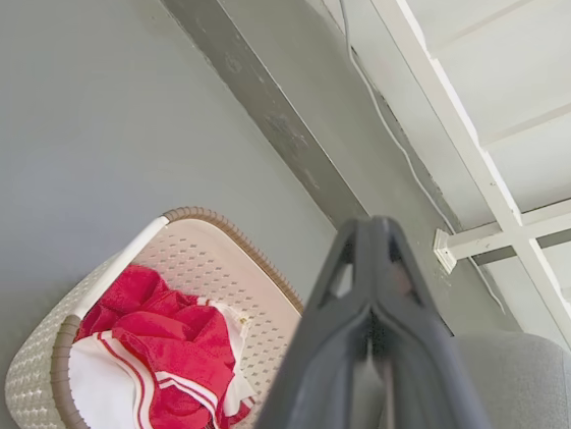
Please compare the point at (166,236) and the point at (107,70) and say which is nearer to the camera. the point at (166,236)
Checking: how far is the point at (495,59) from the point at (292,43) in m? ~0.44 m
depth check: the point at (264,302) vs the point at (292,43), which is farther the point at (292,43)
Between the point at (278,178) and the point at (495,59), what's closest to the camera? the point at (278,178)
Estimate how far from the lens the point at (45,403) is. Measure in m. ~0.34 m
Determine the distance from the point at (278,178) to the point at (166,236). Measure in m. ~0.33 m
